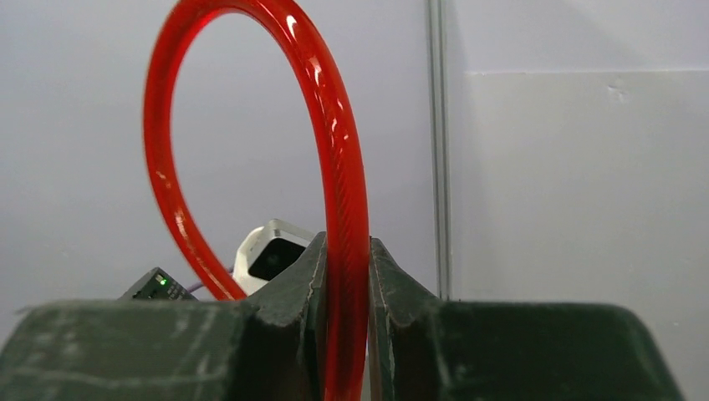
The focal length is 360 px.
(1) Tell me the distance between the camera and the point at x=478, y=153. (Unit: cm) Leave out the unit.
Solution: 77.4
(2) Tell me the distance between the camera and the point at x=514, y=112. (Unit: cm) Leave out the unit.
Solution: 66.9
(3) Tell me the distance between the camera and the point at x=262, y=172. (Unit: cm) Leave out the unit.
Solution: 69.4
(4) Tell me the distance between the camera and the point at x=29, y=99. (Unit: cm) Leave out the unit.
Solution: 51.1
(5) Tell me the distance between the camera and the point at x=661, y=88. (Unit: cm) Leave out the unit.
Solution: 46.5
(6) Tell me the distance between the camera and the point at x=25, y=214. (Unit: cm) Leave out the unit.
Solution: 54.4
